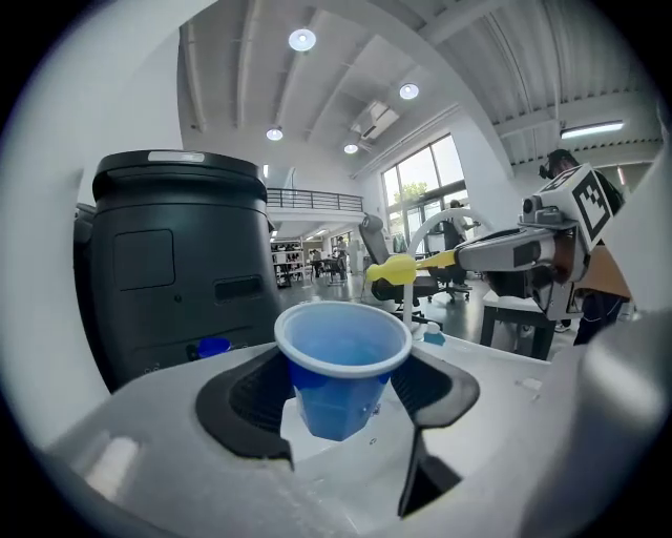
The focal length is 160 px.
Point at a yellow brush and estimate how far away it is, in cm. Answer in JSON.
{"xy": [400, 268], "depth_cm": 16.6}
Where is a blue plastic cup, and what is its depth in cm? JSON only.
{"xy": [343, 350], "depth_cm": 11.4}
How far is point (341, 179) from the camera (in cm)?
595.0
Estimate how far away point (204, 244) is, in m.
0.299
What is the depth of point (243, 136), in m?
3.775
